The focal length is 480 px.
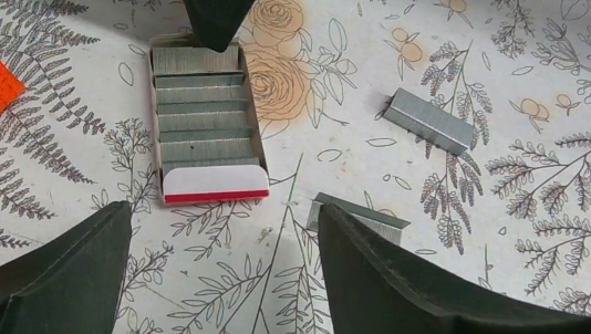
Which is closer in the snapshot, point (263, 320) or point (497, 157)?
point (263, 320)

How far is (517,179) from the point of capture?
0.215 meters

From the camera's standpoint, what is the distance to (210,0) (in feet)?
0.559

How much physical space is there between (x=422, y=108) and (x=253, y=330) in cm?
11.6

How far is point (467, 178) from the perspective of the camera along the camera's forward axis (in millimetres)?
210

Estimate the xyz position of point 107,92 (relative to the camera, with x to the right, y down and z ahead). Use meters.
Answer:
(-0.077, -0.030, 0.185)

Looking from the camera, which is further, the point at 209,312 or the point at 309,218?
the point at 309,218

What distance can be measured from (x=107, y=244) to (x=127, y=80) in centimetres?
9.4

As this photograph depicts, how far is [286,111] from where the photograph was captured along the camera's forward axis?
0.665ft

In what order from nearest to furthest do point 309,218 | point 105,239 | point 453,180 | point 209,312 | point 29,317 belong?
point 29,317
point 105,239
point 209,312
point 309,218
point 453,180

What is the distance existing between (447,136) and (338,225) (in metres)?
0.100

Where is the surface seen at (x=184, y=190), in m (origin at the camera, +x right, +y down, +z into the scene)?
(-0.040, 0.008, 0.167)

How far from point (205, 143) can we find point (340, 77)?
0.233ft

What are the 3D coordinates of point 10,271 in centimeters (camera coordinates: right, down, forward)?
(-5.3, 2.0, 8.3)

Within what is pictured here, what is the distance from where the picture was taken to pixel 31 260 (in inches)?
3.54

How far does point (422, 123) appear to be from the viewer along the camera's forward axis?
0.208 metres

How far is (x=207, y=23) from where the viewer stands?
0.576 ft

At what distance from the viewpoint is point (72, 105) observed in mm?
179

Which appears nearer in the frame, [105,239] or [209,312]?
[105,239]

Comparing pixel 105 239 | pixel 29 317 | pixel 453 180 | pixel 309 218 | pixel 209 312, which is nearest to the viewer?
pixel 29 317

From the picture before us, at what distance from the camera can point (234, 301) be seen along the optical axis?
16.3 cm

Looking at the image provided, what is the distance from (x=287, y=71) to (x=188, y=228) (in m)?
0.085
